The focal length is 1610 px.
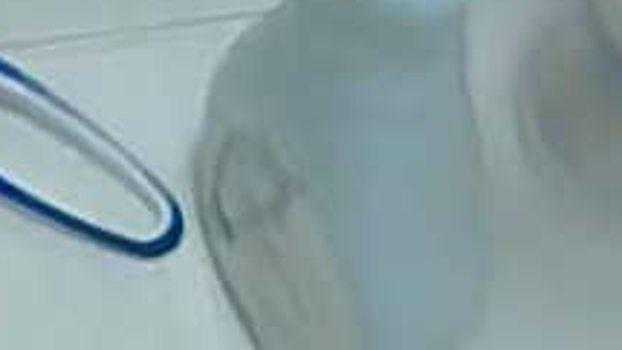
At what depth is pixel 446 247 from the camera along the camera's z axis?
35.2 cm

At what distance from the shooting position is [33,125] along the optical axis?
47.6cm

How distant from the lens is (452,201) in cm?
34.1

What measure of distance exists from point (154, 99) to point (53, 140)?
3.5 cm

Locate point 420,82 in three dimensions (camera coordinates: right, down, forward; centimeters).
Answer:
(2.1, -1.8, 31.1)

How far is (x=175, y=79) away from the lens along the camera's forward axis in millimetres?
492

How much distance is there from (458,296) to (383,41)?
8.5 centimetres

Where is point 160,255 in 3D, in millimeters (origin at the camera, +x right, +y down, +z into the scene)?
(-43, 23, 459)

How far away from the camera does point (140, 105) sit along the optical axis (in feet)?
1.611

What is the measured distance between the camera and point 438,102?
31.6cm

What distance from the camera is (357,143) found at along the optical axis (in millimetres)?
326

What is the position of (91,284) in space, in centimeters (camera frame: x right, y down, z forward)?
(-6.2, 3.1, 45.4)

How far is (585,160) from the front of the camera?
0.463m

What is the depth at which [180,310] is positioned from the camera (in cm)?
45.3
